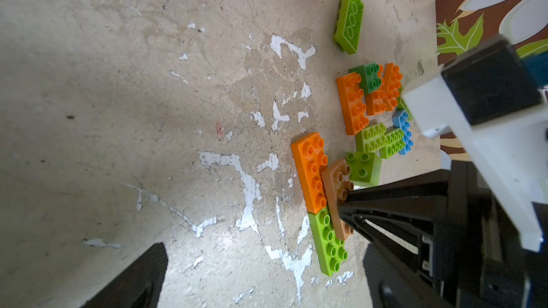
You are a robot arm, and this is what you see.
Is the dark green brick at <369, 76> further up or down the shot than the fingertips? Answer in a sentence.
The dark green brick at <369, 76> is further up in the shot.
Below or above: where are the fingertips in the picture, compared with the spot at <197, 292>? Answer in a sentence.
In the picture, the fingertips are above the spot at <197, 292>.
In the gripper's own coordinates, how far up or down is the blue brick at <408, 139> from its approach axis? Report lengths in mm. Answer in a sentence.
Shift 75 millimeters down.
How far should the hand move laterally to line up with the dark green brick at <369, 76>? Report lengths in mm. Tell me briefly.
119 millimeters to the right, more or less.
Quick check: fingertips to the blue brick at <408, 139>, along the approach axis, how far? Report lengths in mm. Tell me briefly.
Close to 249 millimeters.
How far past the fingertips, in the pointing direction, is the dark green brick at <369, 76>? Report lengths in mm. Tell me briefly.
190 millimeters in the pointing direction.
